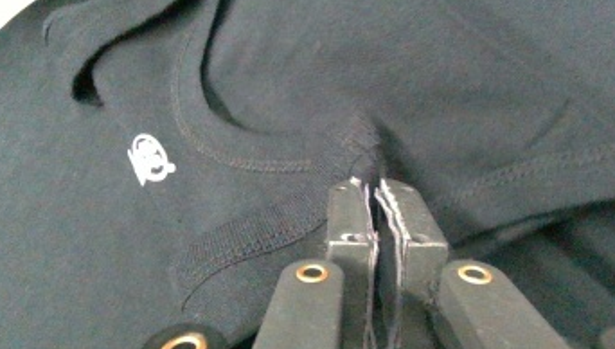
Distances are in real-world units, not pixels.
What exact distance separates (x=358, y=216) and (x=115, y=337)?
4.32 inches

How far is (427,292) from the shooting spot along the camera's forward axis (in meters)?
0.077

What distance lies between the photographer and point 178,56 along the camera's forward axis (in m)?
0.184

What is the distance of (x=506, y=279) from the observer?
66 mm

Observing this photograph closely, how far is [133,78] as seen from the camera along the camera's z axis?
183 millimetres

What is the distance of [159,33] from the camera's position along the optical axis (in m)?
0.191

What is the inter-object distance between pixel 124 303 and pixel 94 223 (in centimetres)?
4.1

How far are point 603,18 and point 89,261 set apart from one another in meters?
0.212

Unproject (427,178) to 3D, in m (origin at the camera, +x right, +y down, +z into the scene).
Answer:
(0.034, 0.001, 0.110)

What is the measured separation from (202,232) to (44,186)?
0.317ft

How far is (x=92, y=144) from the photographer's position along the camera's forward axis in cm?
19.1

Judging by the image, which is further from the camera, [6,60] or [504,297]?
[6,60]

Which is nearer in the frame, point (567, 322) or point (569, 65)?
point (567, 322)

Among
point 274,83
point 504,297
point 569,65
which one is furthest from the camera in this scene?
point 274,83

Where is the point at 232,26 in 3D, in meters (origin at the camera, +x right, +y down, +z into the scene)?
(-0.034, -0.068, 0.183)

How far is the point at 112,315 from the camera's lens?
0.486 ft

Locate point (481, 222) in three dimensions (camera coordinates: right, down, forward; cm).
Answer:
(4.1, 1.1, 9.1)

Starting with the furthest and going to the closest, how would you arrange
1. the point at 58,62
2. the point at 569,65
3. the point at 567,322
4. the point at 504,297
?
the point at 58,62 → the point at 569,65 → the point at 567,322 → the point at 504,297

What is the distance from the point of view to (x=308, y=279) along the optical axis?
68mm

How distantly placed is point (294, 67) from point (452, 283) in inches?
4.73

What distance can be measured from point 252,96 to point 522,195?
0.382ft

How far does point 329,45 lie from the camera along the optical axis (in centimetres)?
15.2

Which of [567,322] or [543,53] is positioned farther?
[543,53]
